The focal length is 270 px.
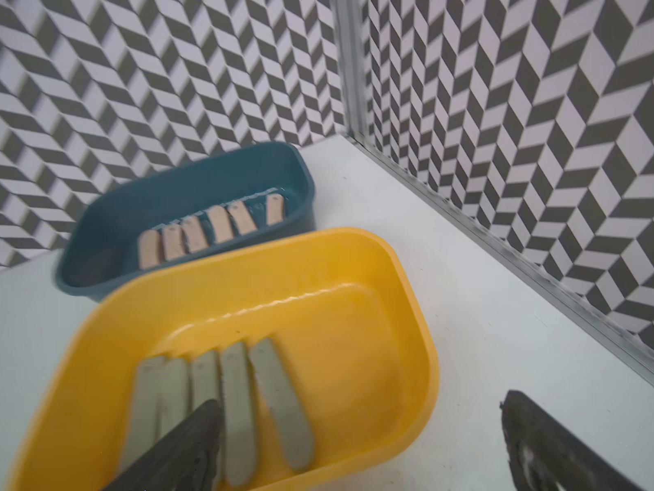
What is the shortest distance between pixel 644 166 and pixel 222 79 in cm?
48.1

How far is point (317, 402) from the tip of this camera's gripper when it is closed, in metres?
0.12

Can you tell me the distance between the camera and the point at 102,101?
362mm

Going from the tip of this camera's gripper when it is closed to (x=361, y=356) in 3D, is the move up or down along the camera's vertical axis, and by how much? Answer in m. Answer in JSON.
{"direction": "down", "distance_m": 0.030}

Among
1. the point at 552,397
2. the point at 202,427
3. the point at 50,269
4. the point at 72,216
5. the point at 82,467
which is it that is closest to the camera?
the point at 202,427

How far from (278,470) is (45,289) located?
34.0cm

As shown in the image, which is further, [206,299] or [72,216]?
[72,216]

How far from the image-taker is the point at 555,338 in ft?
0.73

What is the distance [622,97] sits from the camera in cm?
20.7

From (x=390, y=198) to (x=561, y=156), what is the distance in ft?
0.58

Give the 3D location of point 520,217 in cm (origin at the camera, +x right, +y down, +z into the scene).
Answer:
(23.0, -3.1, 32.2)

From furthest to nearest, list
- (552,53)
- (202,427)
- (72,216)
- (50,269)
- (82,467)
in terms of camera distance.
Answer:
(72,216), (50,269), (552,53), (82,467), (202,427)

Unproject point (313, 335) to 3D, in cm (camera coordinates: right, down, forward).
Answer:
(-1.1, 7.2, 23.4)

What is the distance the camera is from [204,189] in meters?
0.37

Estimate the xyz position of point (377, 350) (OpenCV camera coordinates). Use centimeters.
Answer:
(4.1, 7.9, 21.8)

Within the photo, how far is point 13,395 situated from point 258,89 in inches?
17.03

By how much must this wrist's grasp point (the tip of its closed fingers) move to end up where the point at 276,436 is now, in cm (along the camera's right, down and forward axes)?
(-4.3, 7.3, 9.9)

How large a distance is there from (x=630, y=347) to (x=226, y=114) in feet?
1.80

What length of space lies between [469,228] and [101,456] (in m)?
0.41

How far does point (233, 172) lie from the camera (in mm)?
366

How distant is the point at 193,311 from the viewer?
0.25 meters

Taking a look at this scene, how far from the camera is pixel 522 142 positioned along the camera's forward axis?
28.9 cm

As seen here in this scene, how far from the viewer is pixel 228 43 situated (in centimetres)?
39.2

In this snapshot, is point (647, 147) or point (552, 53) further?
point (552, 53)

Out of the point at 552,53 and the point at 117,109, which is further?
the point at 117,109

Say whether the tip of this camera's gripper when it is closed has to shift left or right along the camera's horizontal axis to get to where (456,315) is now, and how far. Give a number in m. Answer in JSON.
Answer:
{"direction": "right", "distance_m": 0.109}

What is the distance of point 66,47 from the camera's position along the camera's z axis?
1.062 ft
